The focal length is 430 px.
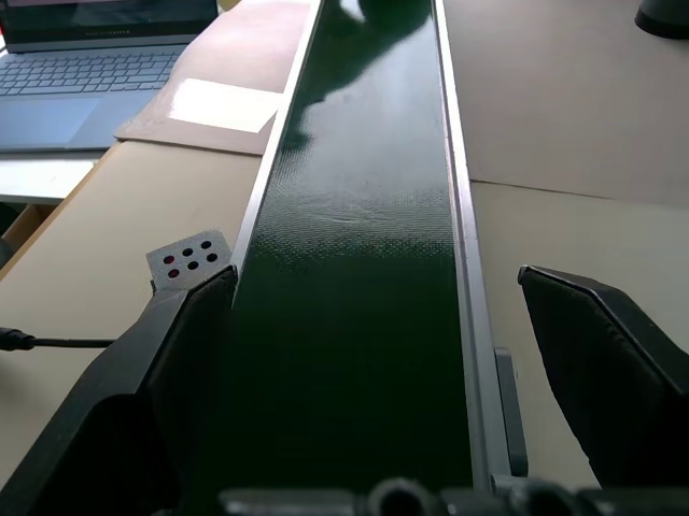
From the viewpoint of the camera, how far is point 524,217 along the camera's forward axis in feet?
0.82

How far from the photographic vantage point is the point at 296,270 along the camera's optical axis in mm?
156

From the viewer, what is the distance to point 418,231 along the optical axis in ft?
0.53

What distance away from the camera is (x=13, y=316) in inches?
9.08

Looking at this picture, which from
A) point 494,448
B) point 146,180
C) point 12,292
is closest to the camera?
point 494,448

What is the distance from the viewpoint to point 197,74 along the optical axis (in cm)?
38.3

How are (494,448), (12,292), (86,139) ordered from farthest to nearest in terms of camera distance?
(86,139) → (12,292) → (494,448)

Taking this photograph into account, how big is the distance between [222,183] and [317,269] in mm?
161

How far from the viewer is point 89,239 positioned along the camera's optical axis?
27.0cm

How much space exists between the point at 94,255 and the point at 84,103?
1.006ft

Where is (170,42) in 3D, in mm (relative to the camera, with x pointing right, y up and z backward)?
(-235, 296, -562)

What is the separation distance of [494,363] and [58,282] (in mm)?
246

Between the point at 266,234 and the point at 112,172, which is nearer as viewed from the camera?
the point at 266,234

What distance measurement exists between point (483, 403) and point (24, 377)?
0.703 feet

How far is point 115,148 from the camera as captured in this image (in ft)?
1.09

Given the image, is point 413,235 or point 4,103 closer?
point 413,235

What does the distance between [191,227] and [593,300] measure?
233 mm

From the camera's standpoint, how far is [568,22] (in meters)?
0.43

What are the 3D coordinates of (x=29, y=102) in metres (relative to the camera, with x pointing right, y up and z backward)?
(-0.360, 0.183, -0.475)

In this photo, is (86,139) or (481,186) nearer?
(481,186)

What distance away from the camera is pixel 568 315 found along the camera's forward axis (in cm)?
8.2

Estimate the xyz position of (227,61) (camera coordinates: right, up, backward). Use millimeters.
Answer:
(-111, 190, -396)

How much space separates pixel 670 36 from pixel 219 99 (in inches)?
16.73
